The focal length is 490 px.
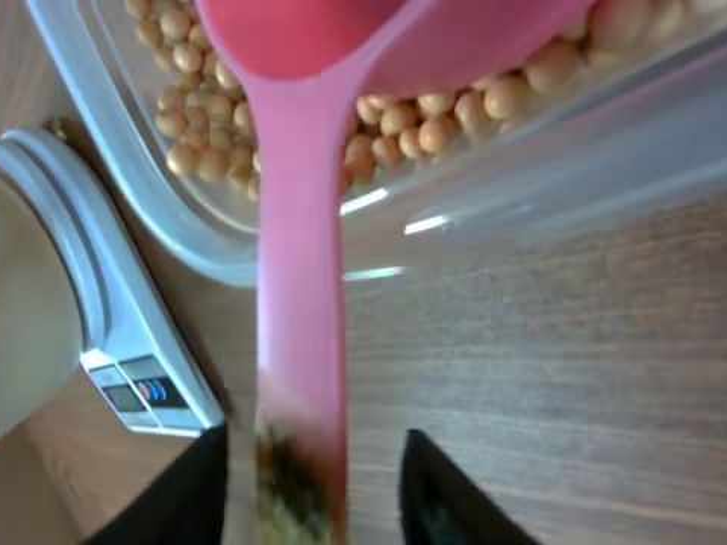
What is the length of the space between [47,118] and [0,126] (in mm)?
97

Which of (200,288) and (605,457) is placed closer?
(605,457)

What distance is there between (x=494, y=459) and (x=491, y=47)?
0.14 metres

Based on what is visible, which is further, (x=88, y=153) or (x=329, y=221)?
(x=88, y=153)

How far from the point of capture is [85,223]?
0.829 feet

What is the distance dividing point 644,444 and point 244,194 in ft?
0.40

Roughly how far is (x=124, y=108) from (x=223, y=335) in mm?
168

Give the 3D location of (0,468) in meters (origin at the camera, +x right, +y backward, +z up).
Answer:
(-0.684, -0.856, -0.371)

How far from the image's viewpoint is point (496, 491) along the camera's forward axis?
0.17 m

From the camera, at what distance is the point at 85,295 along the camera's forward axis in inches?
10.08

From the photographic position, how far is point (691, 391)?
123 millimetres

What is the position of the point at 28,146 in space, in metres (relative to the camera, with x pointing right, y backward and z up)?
(-0.190, -0.259, 0.072)

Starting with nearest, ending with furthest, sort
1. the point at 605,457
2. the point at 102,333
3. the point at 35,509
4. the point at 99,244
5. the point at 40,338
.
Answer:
1. the point at 605,457
2. the point at 40,338
3. the point at 99,244
4. the point at 102,333
5. the point at 35,509

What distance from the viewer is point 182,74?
102 mm

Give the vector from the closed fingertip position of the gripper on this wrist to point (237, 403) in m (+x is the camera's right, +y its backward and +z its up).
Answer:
(-0.062, -0.178, -0.039)

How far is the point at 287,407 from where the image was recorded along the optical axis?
64mm

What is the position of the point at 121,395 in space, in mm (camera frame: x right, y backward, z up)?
(-176, -340, -90)

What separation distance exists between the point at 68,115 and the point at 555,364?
279 millimetres

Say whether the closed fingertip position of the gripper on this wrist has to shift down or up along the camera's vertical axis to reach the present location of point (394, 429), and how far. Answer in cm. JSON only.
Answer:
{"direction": "down", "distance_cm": 2.7}

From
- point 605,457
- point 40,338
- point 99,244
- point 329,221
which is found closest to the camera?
point 329,221

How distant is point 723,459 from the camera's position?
0.411ft

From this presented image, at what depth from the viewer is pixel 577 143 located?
52mm

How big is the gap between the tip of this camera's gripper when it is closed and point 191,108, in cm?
7.6

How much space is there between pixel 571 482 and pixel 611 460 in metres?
0.02

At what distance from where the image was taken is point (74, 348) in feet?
0.87

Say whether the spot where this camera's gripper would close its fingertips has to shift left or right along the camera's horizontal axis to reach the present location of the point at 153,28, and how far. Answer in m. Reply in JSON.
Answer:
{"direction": "left", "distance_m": 0.035}

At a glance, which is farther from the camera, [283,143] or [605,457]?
[605,457]
